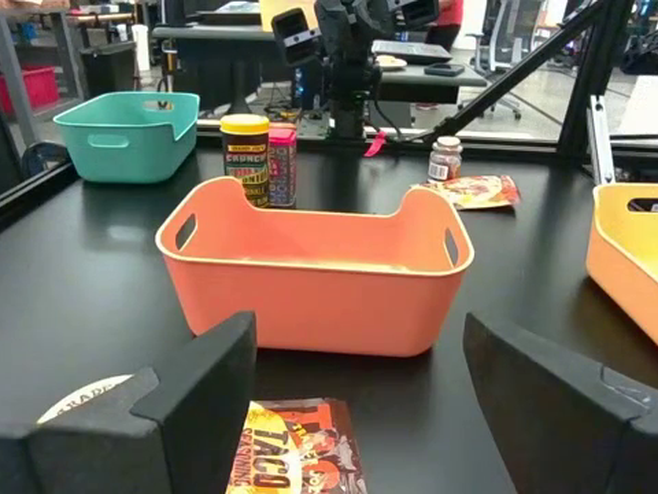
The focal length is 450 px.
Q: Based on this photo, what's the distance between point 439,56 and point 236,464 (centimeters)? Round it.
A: It's about 121 centimeters.
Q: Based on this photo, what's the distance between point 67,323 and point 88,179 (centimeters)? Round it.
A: It's about 29 centimeters.
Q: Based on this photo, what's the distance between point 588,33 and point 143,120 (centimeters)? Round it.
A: It's about 68 centimeters.
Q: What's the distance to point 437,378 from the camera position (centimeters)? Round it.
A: 29 centimeters from the camera.
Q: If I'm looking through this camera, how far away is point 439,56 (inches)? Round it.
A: 47 inches.
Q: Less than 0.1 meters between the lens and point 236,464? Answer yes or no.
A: no
